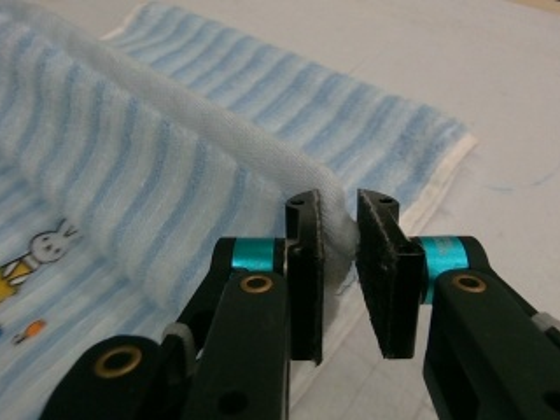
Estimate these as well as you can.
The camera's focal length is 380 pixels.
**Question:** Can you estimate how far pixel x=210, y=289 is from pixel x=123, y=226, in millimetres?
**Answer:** That's roughly 106 millimetres.

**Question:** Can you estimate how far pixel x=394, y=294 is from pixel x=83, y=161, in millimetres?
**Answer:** That's roughly 165 millimetres.

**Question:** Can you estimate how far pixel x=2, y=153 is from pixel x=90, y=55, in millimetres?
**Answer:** That's roughly 80 millimetres.

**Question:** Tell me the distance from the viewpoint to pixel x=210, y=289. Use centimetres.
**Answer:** The camera is 7.2 centimetres from pixel x=210, y=289.

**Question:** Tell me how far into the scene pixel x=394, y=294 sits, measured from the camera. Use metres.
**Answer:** Pixel x=394, y=294 sits about 0.076 metres away.

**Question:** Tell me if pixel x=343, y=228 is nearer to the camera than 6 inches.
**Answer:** yes

